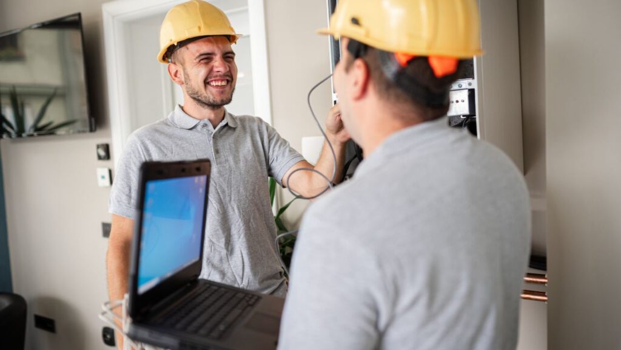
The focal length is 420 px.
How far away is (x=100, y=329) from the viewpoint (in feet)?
9.56

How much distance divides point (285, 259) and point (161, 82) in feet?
5.31

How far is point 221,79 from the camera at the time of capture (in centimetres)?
135

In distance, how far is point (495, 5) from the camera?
1.50 meters

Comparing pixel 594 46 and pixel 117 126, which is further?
pixel 117 126

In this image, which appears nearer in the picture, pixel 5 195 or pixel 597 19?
pixel 597 19

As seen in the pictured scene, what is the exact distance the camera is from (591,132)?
1.04 metres

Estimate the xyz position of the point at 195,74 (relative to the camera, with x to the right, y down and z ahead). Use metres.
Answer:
(-0.36, -0.32, 1.34)

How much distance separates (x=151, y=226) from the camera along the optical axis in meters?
0.70

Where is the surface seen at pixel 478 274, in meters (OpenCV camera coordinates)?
(0.21, 0.13, 0.54)

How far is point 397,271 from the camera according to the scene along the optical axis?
50 centimetres

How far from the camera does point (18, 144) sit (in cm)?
317

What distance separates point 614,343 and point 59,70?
305cm

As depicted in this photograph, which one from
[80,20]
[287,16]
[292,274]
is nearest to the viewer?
[292,274]

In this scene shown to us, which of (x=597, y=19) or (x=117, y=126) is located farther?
(x=117, y=126)

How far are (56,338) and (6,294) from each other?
0.59 m

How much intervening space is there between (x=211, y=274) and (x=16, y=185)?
2.77 meters

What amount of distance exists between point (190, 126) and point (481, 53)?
3.00 ft

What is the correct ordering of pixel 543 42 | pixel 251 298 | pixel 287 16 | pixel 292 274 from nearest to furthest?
pixel 292 274 < pixel 251 298 < pixel 543 42 < pixel 287 16

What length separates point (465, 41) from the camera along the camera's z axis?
624 millimetres

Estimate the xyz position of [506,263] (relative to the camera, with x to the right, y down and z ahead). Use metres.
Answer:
(0.28, 0.12, 0.59)

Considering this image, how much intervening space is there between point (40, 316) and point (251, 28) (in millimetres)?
2757

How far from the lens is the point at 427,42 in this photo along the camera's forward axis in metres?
0.58
